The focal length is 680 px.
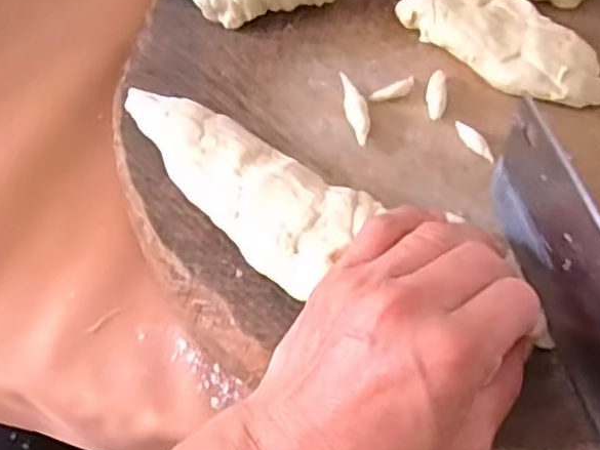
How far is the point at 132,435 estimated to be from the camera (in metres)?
0.306

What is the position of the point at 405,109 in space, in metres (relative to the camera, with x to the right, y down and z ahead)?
(0.053, -0.058, 0.342)

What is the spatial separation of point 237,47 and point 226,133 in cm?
8.0

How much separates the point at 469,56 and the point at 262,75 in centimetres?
10.8

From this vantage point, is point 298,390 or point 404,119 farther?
point 404,119

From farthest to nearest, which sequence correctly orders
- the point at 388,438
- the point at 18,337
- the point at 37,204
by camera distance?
the point at 37,204, the point at 18,337, the point at 388,438

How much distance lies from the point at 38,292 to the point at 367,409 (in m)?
0.179

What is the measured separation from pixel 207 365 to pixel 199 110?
11.6 cm

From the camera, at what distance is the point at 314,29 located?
1.217ft

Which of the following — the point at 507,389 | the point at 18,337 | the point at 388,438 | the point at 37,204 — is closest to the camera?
the point at 388,438

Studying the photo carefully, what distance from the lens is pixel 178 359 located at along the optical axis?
31.1 centimetres

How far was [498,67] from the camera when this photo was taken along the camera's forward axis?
347 millimetres

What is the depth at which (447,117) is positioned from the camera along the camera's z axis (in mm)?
341

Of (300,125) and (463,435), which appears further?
(300,125)

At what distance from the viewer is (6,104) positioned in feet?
1.218

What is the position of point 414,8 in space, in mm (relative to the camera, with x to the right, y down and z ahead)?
(62, -117, 365)

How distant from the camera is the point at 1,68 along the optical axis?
389 mm

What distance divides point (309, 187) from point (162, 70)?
118 mm

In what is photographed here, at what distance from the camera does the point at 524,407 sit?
0.883ft

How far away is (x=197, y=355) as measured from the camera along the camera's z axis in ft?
1.028

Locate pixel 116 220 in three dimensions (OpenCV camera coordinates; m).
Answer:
(-0.093, -0.002, 0.345)

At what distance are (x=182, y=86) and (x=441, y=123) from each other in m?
0.132
